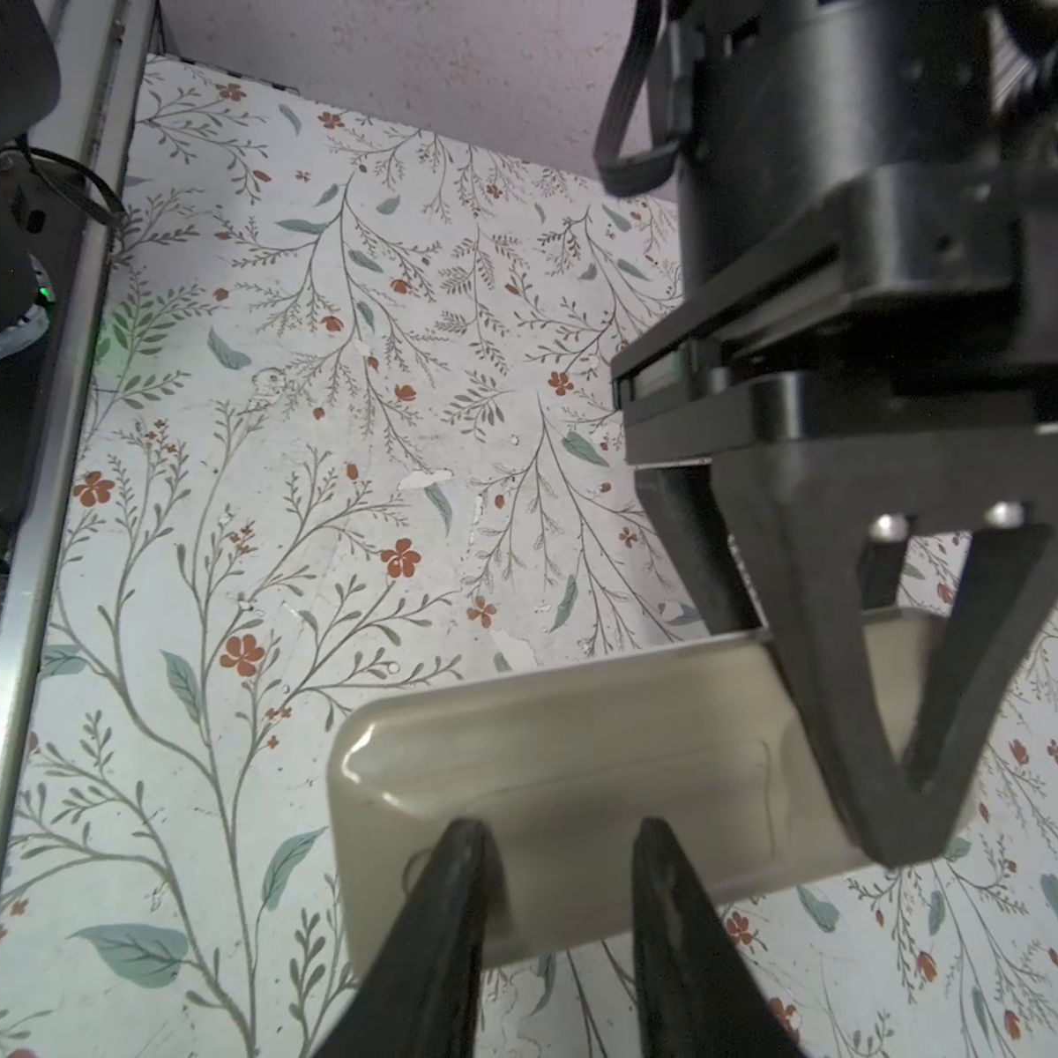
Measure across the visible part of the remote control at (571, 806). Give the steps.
Physical size ≈ 8.6 cm
Opposite edges: (336, 852), (813, 760)
Size in the image = √((813 − 336)² + (852 − 760)²) = 486 px
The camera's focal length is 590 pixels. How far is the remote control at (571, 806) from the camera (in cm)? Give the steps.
Distance from the camera = focal length × physical size ÷ size in the image = 590 × 8.6 ÷ 486 = 10.4 cm
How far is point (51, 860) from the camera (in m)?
0.19
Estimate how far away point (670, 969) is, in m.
0.07
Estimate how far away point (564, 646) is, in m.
0.30
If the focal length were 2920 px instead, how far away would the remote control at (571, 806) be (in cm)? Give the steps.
Distance from the camera = focal length × physical size ÷ size in the image = 2920 × 8.6 ÷ 486 = 51.7 cm
